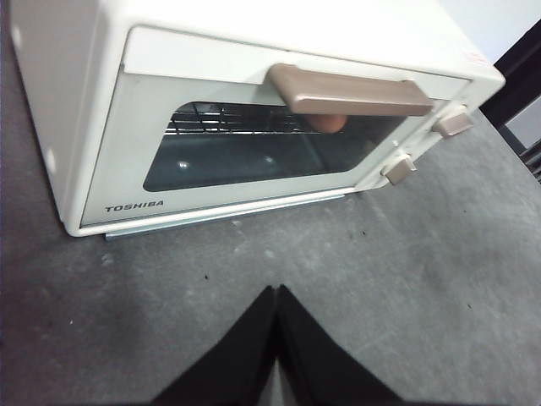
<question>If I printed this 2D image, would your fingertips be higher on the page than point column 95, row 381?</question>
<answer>Yes.</answer>
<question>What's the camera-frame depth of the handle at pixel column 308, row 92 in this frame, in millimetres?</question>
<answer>198 mm.</answer>
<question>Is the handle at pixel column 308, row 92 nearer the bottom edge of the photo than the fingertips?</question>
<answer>No.</answer>
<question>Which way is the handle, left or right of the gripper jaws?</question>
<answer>Right.</answer>
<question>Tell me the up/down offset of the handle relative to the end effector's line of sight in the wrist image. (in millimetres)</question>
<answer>55 mm up.</answer>
